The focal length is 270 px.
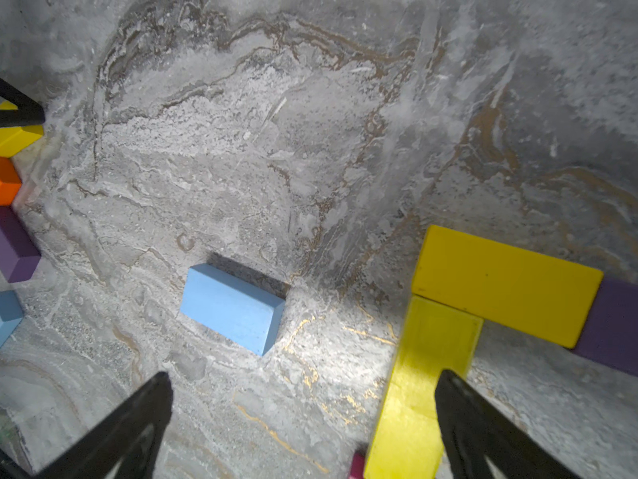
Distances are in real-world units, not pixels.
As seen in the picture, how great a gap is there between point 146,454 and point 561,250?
0.561ft

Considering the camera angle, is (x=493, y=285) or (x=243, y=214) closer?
(x=493, y=285)

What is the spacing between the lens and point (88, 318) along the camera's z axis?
8.11 inches

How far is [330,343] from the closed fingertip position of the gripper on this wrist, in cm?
5.7

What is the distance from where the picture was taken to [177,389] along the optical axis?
0.183m

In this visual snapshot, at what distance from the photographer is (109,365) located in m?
0.202

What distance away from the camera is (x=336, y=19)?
0.474ft

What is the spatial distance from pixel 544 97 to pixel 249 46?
0.510 feet

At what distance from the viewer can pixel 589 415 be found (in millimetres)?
124

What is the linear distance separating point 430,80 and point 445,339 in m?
0.115

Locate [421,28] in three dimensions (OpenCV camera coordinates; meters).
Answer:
(0.051, -0.098, 0.134)

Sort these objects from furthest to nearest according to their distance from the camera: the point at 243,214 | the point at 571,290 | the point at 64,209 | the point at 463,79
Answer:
the point at 64,209 → the point at 243,214 → the point at 463,79 → the point at 571,290

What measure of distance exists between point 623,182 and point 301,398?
17.7 cm

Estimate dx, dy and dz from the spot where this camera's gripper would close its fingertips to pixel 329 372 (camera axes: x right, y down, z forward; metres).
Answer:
(0.009, 0.021, 0.057)

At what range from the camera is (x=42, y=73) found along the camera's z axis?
8.14 inches

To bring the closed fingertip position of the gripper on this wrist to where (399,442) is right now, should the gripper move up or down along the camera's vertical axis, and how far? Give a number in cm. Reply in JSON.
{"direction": "down", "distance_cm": 4.0}

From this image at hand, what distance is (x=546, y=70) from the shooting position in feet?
0.399

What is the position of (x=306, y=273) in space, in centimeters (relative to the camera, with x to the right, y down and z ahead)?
(-0.7, 1.8, 15.5)

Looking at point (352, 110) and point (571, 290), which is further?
point (352, 110)

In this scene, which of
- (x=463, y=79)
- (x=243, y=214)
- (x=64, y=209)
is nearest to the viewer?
(x=463, y=79)

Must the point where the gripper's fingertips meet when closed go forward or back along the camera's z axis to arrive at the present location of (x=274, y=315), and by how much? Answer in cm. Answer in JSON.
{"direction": "forward", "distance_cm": 5.1}

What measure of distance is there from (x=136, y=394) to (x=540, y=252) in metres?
0.162

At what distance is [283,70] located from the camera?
0.503 ft

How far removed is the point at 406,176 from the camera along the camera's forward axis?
0.447ft

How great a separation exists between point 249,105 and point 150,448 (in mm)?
157

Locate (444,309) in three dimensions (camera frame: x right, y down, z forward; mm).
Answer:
(55, 29, 122)

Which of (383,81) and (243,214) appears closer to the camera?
(383,81)
